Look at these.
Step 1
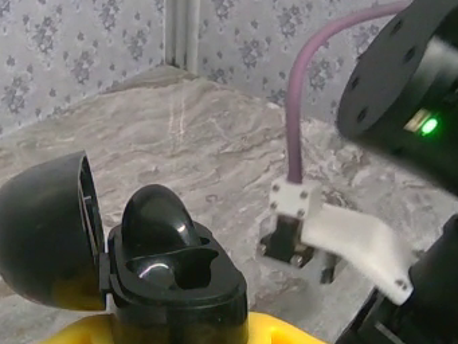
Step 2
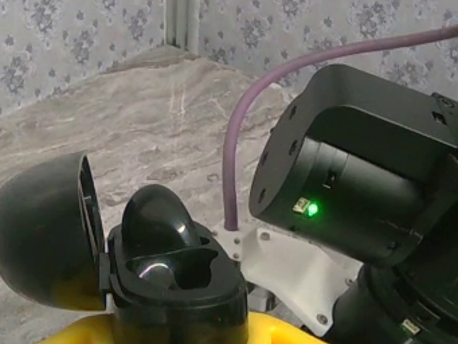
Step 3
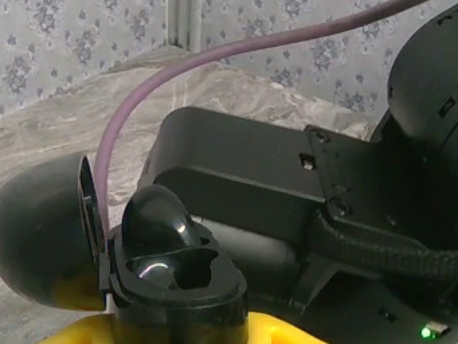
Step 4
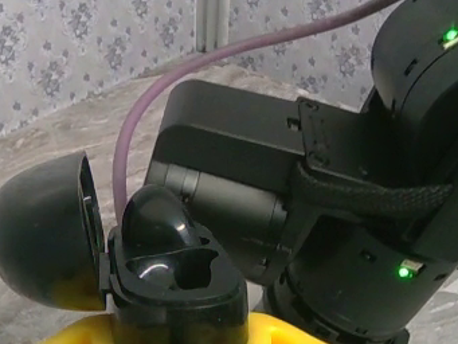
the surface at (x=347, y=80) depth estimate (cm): 81.2
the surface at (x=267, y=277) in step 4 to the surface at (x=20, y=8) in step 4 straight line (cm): 53.4
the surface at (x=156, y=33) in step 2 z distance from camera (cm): 85.7
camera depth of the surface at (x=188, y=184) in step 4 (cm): 18.4
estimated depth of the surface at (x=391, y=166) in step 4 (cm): 18.2
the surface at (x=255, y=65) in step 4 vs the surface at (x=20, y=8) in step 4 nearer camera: surface at (x=20, y=8) in step 4
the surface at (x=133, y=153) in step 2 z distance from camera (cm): 58.3
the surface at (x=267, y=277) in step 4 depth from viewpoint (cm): 20.0
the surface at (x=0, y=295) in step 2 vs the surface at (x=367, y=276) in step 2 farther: surface at (x=0, y=295) in step 2
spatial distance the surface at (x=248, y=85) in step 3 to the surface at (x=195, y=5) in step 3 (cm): 20.5
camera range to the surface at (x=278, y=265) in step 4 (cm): 19.4
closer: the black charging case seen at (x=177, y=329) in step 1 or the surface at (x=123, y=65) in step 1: black charging case seen at (x=177, y=329) in step 1
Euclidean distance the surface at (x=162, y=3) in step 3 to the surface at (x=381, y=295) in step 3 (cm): 75.7
